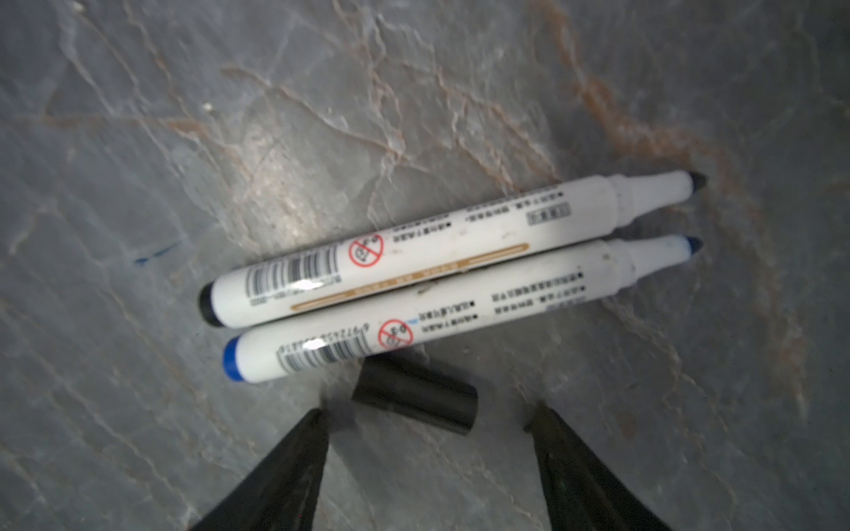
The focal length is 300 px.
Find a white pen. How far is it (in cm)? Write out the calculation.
Location: (541, 282)
Opposite edges: (223, 363), (701, 242)
Apparent size = √((701 − 223)² + (363 − 242)²) = 493 px
Actual size ≈ 12.3 cm
Depth = focal length × actual size / apparent size = 300 × 12.3 / 493 = 7.5 cm
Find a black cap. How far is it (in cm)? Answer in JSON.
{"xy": [205, 299], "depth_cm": 7.2}
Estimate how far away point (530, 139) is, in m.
0.074
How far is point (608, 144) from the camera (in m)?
0.074
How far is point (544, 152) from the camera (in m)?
0.075
